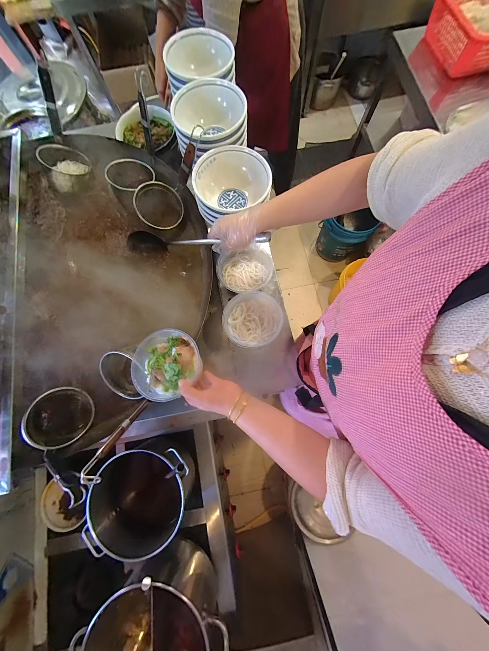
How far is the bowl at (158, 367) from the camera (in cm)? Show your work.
Opposite edges: (165, 329), (165, 402)
Physical size ≈ 15.5 cm
Apparent size = 402 - 329 = 73 px
Focal length ≈ 220 px
Distance = focal length * physical size / apparent size = 220 * 15.5 / 73 = 46.7 cm
